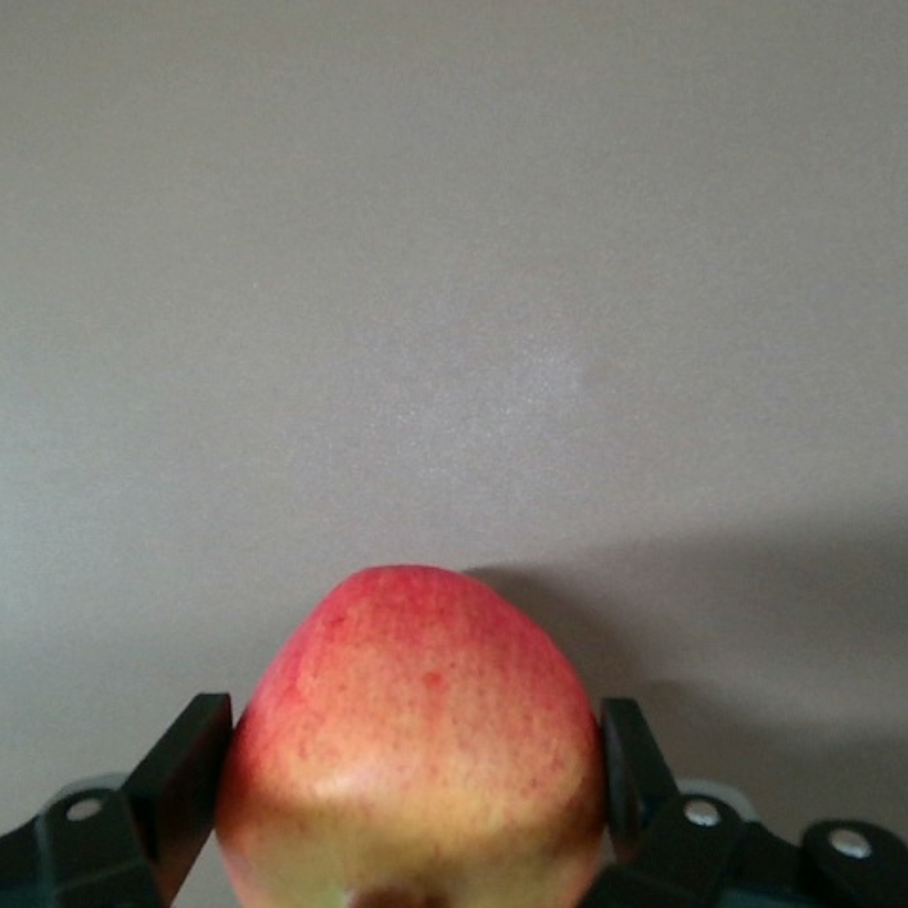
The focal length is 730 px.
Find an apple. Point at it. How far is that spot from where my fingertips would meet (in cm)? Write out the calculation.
Where the fingertips would meet: pixel (422, 723), depth ≈ 16.4 cm
Apple: pixel (417, 765), depth ≈ 11.8 cm
Forward = object depth − fingertip depth = 11.8 − 16.4 = -4.6 cm
Right of the fingertips ≈ 0.2 cm
Down from the fingertips ≈ -1.0 cm
Distance = √(forward² + right² + down²) = √((-4.6)² + 0.2² + (-1.0)²) = 4.7 cm
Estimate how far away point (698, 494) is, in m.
0.173
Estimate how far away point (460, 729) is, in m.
0.123
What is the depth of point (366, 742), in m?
0.120
